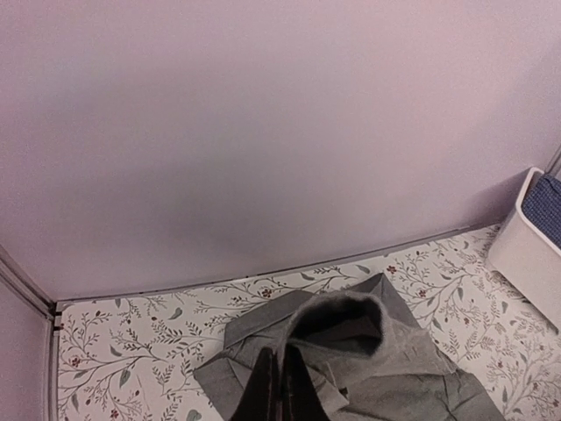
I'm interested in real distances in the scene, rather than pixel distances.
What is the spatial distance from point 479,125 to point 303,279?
1.281ft

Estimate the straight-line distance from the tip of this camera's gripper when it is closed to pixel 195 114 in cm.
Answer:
24.4

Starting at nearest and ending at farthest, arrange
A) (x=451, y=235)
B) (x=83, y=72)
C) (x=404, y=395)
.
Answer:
(x=83, y=72) → (x=404, y=395) → (x=451, y=235)

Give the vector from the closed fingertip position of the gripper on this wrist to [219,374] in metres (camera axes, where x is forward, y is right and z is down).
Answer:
(0.282, -0.084, 0.188)

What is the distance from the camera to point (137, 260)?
0.405m

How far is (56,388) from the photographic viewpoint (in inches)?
12.47

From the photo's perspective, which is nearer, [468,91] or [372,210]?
[468,91]

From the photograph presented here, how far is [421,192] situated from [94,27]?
500 mm

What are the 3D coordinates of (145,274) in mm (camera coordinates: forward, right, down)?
(436, -211, 108)

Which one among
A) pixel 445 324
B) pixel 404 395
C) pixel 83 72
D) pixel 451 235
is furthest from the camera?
pixel 451 235

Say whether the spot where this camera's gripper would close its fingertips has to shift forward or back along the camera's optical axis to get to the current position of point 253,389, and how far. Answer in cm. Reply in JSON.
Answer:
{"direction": "back", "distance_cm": 2.7}

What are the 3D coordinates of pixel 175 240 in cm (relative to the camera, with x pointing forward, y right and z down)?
(39.6, -14.1, 4.7)

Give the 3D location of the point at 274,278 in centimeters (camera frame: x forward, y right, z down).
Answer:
(50.1, -0.5, 12.2)

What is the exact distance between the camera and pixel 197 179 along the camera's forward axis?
1.090 feet

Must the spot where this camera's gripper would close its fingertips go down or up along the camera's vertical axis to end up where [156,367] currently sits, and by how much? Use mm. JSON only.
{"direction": "down", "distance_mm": 187}

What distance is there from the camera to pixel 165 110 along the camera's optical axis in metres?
0.262

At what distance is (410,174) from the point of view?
0.425 m

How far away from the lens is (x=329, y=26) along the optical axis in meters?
0.241

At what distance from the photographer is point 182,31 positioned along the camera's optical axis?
0.700 feet

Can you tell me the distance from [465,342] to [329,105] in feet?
1.517

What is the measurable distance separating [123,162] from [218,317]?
280 millimetres

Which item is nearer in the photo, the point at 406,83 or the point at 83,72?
the point at 83,72

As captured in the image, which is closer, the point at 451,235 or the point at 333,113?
the point at 333,113

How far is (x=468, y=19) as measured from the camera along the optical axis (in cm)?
25.3

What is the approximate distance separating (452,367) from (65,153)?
620 mm

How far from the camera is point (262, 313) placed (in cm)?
43.6

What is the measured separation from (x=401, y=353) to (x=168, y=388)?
35.4cm
